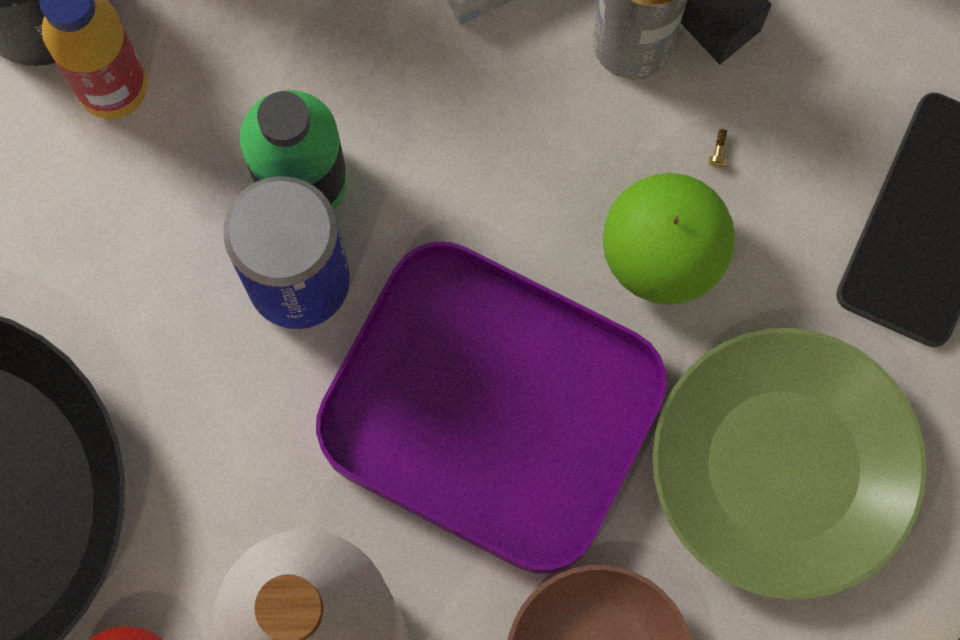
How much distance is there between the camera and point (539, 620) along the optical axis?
1133mm

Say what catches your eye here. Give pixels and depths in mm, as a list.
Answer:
- tray [491,406]: 1171 mm

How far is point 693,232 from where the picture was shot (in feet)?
3.686

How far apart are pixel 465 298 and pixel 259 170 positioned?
6.35 inches

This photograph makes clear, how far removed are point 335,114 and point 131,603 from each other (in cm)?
33.9

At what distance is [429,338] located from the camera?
3.875 feet

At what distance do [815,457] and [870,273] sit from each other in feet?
0.407

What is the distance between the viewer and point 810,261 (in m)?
1.197

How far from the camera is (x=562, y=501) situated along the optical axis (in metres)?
1.158

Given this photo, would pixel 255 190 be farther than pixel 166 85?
No

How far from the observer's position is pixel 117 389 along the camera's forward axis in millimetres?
1176

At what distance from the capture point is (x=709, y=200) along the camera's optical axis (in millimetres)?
1135

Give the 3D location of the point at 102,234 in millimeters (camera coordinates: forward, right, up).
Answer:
(1198, -243, 55)

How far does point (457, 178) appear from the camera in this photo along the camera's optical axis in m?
1.208

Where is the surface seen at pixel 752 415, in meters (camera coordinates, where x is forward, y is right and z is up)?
(1.170, 0.171, -0.060)

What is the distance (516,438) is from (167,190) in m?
0.278
